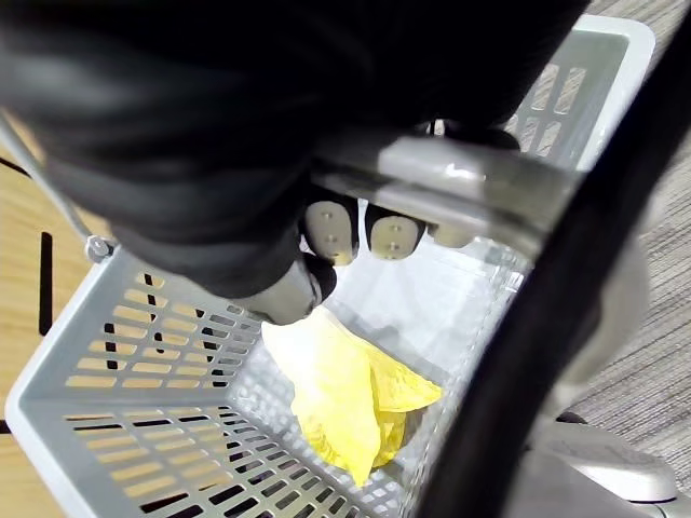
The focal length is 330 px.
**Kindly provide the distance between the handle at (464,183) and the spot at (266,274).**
0.049 m

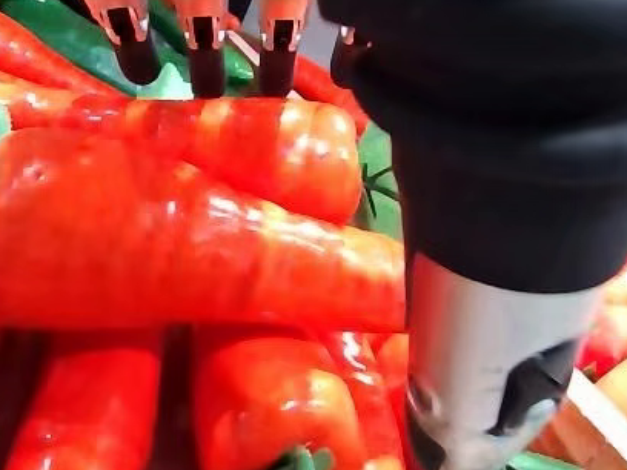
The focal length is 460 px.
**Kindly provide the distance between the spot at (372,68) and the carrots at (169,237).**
0.064 m

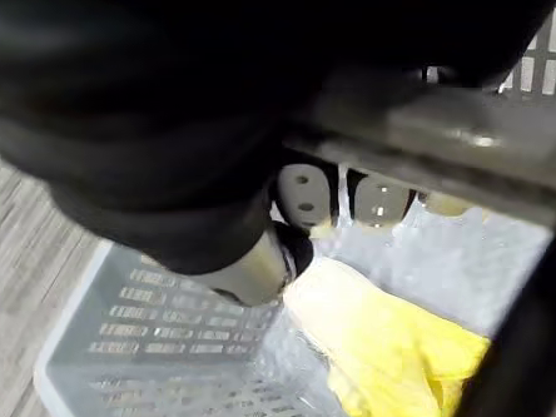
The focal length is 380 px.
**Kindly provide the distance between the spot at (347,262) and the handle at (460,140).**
0.328 m

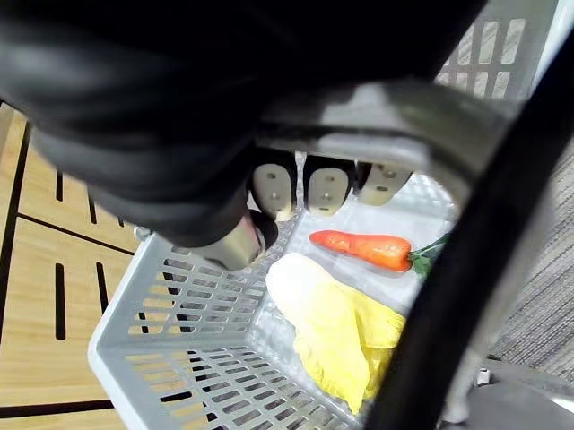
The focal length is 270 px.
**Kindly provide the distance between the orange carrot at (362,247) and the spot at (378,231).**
0.041 m

